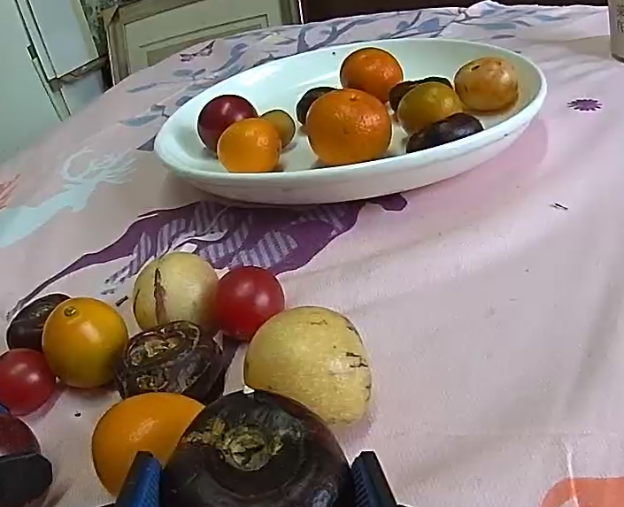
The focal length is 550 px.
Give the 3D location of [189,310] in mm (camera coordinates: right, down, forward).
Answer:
(-48, 22, 212)

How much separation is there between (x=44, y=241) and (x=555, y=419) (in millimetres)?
331

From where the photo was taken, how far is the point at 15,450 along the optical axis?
0.154 m

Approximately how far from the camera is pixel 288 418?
0.120m

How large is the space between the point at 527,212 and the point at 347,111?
0.106m

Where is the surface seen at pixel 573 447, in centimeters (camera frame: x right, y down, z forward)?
(8.0, 5.5, 14.2)

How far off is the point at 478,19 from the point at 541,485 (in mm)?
585

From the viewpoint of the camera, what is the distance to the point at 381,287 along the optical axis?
0.738 feet

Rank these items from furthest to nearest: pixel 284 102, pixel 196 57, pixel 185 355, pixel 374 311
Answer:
1. pixel 196 57
2. pixel 284 102
3. pixel 374 311
4. pixel 185 355

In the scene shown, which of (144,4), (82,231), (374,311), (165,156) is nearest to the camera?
(374,311)

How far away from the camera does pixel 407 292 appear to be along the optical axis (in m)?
0.221

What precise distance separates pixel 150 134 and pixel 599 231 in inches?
15.66

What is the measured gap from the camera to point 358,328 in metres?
0.209

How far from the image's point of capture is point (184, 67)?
704mm

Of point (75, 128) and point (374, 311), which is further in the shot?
point (75, 128)

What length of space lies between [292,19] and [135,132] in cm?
91.2

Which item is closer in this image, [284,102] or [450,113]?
[450,113]

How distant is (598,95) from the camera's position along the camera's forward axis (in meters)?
0.360

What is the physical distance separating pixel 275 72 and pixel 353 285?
0.273 m

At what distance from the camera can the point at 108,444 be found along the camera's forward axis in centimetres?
14.8

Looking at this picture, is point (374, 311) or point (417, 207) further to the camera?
point (417, 207)

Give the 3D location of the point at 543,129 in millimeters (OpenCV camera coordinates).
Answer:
(149, -83, 324)

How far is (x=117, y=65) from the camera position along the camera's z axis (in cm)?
152.8
